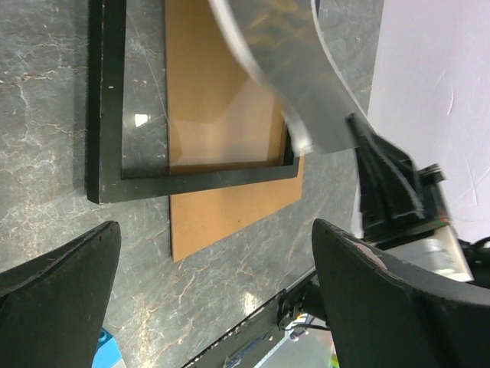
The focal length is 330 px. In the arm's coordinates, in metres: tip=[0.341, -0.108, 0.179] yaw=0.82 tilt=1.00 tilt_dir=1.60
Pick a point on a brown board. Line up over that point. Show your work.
Brown board: at (226, 120)
Going straight down, the gripper lands at: (53, 173)
Gap right in the image ≈ 0.206 m
Gap up in the image ≈ 0.032 m
Image right, in the arm's axes = (cos(yaw), sin(yaw)) = (cos(0.82), sin(0.82)) = (0.682, 0.731)
Image up, in the arm's axes = (-sin(yaw), cos(yaw)) = (-0.731, 0.682)
Move = gap right × image right + gap up × image up = 0.206 × (0.682, 0.731) + 0.032 × (-0.731, 0.682) = (0.117, 0.172) m
Goal = tip + move = (0.341, -0.108) + (0.117, 0.172) = (0.458, 0.064) m
Length of the move = √(0.117² + 0.172²) = 0.208 m
Lined up to begin with (within 0.02 m)? 0.208 ≥ 0.02, so no
